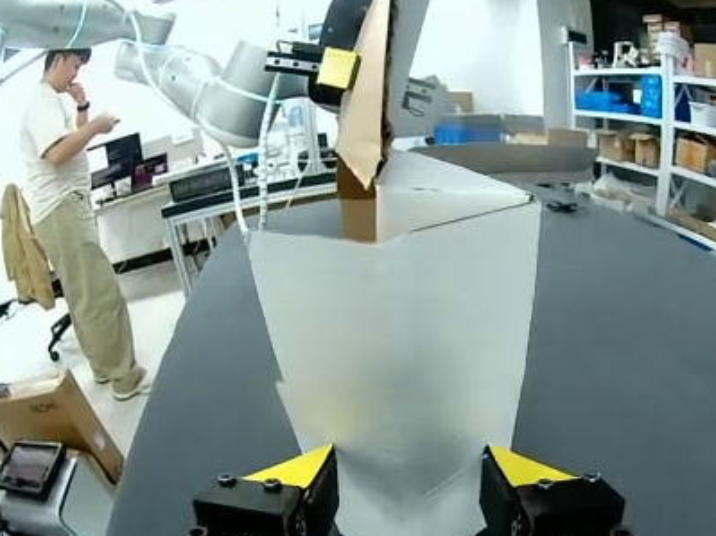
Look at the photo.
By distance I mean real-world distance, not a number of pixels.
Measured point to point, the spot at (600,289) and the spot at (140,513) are 40.9 cm apart.
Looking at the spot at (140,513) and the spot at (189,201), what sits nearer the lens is the spot at (140,513).
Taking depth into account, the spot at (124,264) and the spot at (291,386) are 391.4 cm apart.
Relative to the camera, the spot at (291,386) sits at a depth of 11.3 cm.
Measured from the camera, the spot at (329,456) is 10.2 cm away.
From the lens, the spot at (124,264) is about 326.3 cm away.
